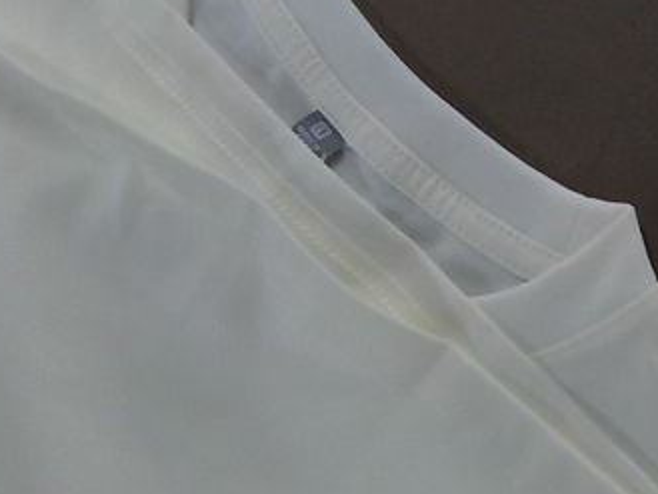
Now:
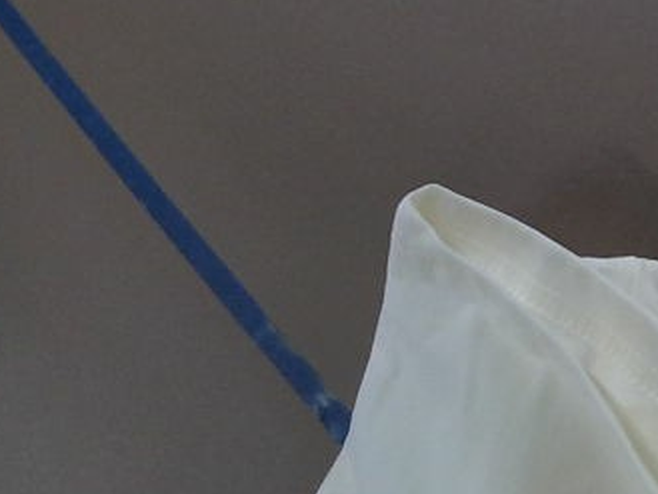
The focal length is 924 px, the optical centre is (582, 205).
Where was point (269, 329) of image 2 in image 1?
out of view
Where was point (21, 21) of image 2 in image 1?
out of view
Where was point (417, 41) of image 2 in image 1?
out of view
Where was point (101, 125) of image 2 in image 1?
out of view
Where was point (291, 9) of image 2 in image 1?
out of view
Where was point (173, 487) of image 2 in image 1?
out of view
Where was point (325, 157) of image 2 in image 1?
out of view
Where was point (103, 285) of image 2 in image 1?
out of view
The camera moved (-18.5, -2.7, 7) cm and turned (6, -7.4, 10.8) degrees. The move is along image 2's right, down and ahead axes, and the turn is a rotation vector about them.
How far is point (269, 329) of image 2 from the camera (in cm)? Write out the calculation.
Same point in image 1: out of view, so can't triangulate
Depth by eye ≈ 31.1 cm
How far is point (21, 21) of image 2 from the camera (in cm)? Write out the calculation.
Same point in image 1: out of view, so can't triangulate
Depth by eye ≈ 36.1 cm
